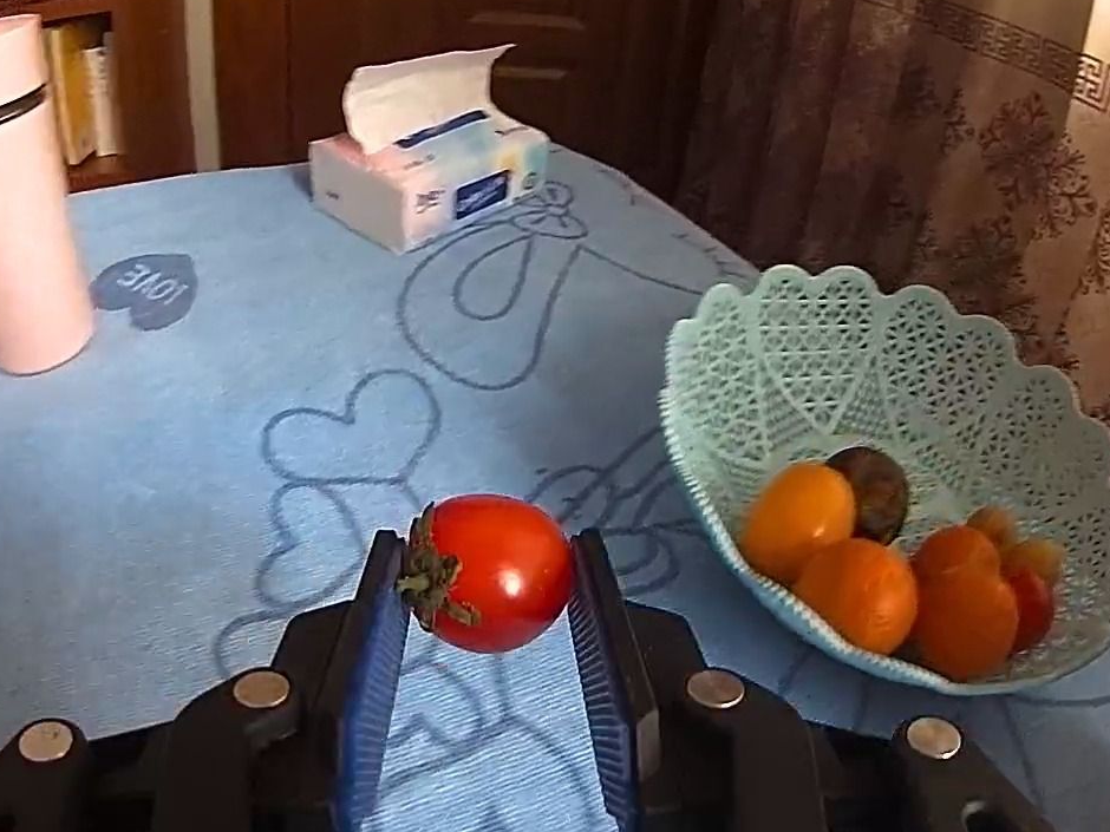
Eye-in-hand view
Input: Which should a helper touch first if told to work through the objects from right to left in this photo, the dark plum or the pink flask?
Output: The dark plum
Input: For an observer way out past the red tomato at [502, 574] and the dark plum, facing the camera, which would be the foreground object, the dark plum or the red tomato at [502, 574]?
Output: The dark plum
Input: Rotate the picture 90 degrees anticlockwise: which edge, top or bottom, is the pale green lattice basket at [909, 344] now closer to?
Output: Top
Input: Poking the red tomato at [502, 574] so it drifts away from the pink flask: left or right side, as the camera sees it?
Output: Left
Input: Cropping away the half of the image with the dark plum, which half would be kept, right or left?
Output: Left
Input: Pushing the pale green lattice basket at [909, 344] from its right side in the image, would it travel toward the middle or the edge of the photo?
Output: The middle
